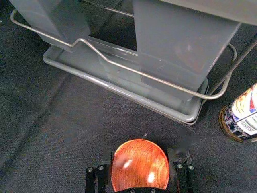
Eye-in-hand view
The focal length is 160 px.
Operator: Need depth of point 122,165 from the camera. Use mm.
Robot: Roughly 181 mm from the viewpoint.
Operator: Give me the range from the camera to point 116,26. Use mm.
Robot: Around 274 mm.
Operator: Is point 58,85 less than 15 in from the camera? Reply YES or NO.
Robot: YES
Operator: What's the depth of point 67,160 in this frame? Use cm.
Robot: Its depth is about 20.1 cm.
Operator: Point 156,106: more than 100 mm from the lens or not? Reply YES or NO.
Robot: YES
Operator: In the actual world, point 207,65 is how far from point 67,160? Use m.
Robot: Looks like 0.192 m.
